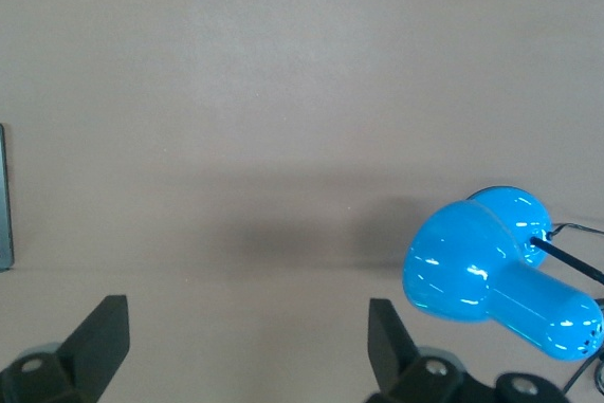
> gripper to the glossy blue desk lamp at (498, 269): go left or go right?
Right
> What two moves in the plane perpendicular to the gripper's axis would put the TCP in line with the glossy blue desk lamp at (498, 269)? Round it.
Right by 19cm, then down by 5cm
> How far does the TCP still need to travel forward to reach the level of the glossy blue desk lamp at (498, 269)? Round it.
About 16cm
